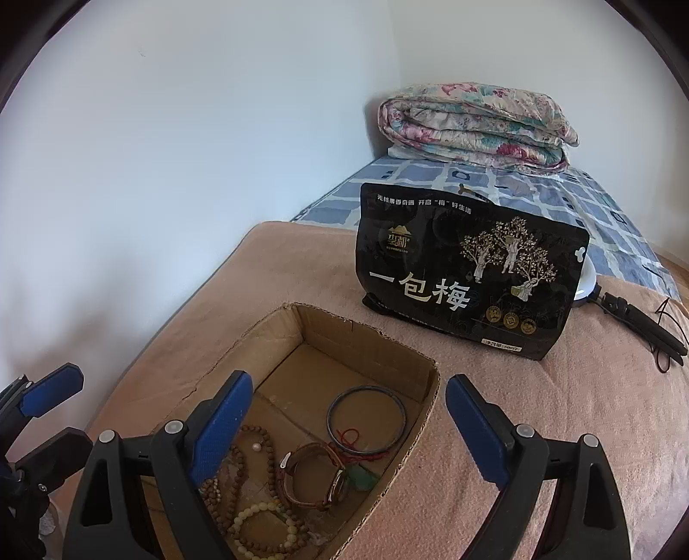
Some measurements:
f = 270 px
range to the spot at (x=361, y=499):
6.6 inches
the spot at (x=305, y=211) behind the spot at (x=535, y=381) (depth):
16.0 inches
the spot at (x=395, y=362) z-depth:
8.7 inches
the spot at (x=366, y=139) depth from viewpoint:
33.6 inches
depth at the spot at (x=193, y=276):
16.2 inches
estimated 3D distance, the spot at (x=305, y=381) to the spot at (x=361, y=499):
5.1 inches
